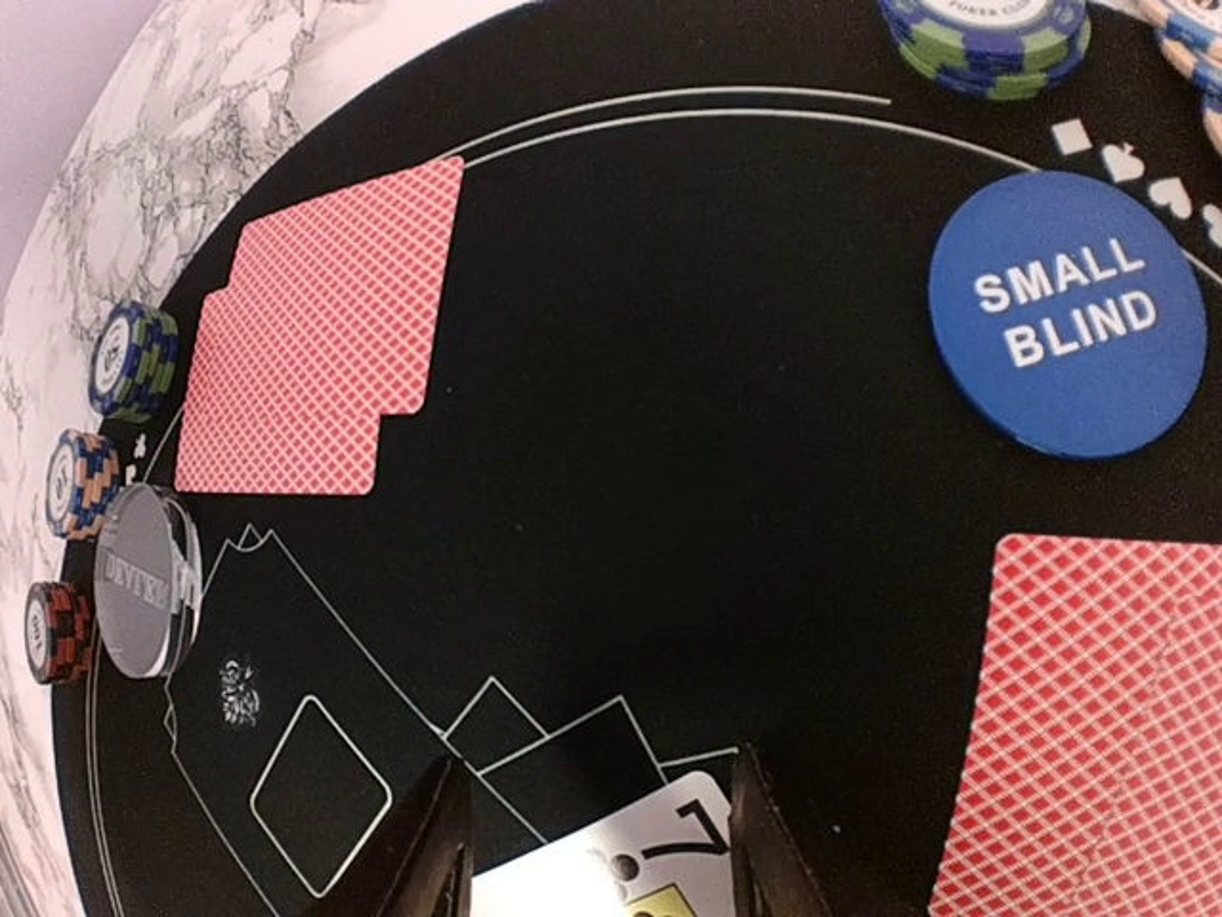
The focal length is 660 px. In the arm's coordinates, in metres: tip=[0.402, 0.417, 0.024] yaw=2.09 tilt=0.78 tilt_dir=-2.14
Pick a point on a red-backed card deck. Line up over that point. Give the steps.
Red-backed card deck: pixel (316, 339)
Spot straight below the gripper: (627, 771)
Gap right in the picture ~ -0.081 m
Gap up in the picture ~ 0.092 m
Picture right, in the arm's axes = (cos(yaw), sin(yaw)) = (cos(2.09), sin(2.09)) = (-0.496, 0.868)
Picture up, in the arm's axes = (-sin(yaw), cos(yaw)) = (-0.868, -0.496)
Move = gap right * picture right + gap up * picture up = -0.081 * (-0.496, 0.868) + 0.092 * (-0.868, -0.496) = (-0.040, -0.116) m
New position = tip + move = (0.402, 0.417) + (-0.040, -0.116) = (0.362, 0.301) m
Distance to move = sqrt((-0.040)**2 + (-0.116)**2) = 0.123 m
Lined up to begin with (within 0.02 m)? 0.123 >= 0.02, so no
